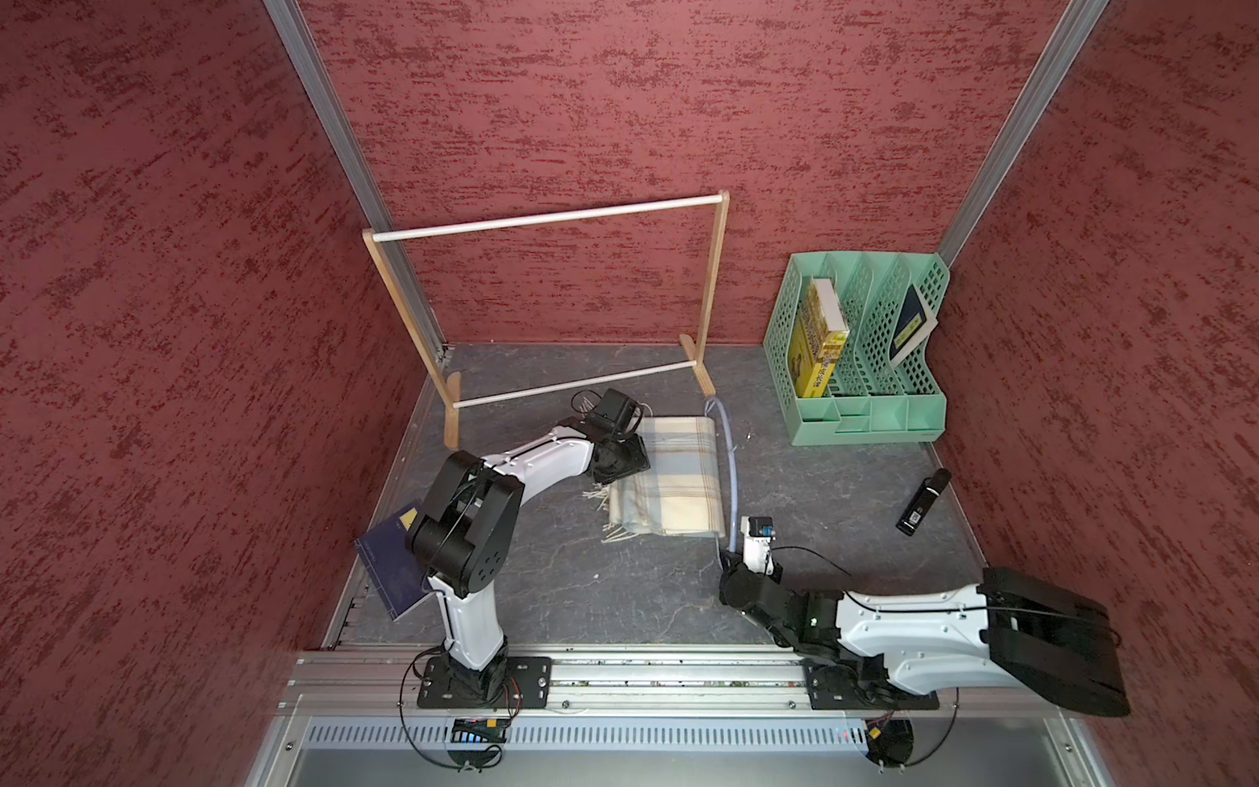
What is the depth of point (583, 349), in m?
1.232
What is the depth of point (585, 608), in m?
0.830
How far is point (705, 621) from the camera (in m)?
0.820
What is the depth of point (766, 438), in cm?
106.5
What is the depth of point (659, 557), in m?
0.891
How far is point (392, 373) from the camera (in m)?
1.062
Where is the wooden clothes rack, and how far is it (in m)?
(455, 405), 1.082 m
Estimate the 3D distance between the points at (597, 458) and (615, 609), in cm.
30.8
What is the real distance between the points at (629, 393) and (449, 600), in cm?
66.4
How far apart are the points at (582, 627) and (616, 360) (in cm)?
62.5
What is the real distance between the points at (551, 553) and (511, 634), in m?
0.147
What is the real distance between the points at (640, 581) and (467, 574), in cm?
44.6
